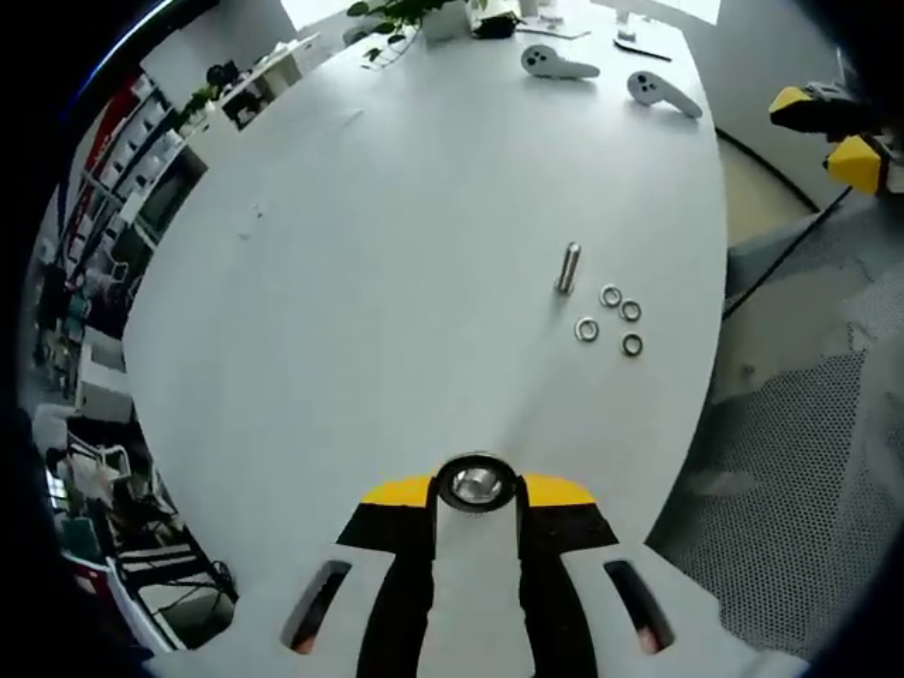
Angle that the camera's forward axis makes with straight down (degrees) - 21°
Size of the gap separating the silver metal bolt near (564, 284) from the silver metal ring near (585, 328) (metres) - 0.022 metres
